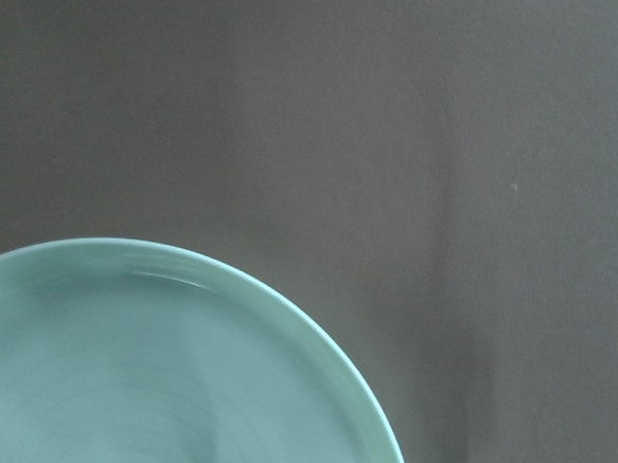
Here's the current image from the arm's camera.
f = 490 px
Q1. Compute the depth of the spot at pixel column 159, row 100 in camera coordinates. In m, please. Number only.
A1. 0.168

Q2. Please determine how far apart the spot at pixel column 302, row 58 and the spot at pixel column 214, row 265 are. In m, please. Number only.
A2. 0.074

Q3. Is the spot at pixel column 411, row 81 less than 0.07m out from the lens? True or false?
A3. false

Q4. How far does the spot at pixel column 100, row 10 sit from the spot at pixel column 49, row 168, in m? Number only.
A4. 0.056

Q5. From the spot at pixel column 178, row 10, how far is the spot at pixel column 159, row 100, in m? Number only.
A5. 0.031

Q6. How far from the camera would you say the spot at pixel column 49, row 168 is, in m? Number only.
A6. 0.169

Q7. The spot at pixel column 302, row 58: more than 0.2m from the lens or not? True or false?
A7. false

